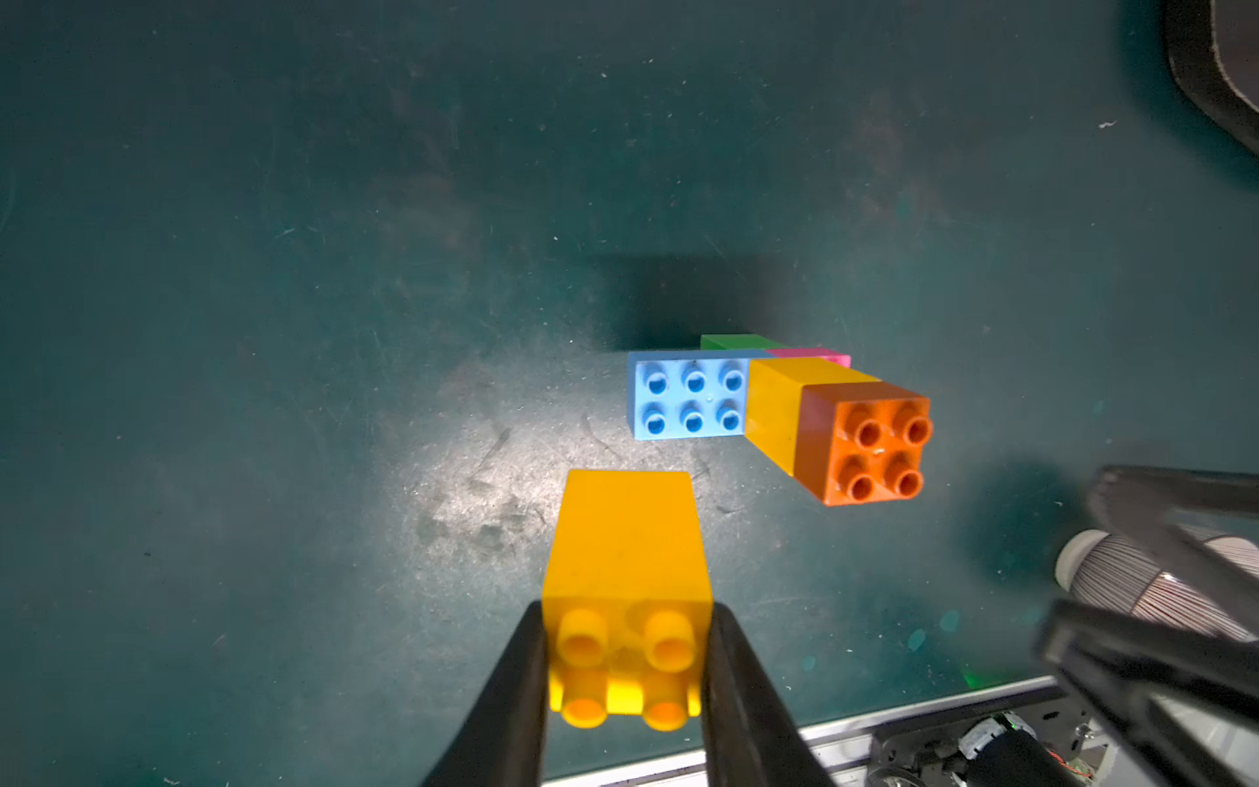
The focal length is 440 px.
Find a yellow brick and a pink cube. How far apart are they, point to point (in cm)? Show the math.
Yellow brick: at (627, 591), depth ~ 8.3 cm
Pink cube: at (793, 353), depth ~ 19.1 cm
Offset across the image ~ 8.8 cm
Depth offset = 19.1 - 8.3 = 10.8 cm
Straight-line distance = sqrt(offset across the image**2 + depth offset**2) = sqrt(8.8**2 + 10.8**2) = 13.9 cm
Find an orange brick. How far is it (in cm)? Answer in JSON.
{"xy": [863, 435], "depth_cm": 14.3}
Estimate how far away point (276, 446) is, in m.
0.209
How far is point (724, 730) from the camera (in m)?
0.072
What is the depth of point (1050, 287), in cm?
26.0
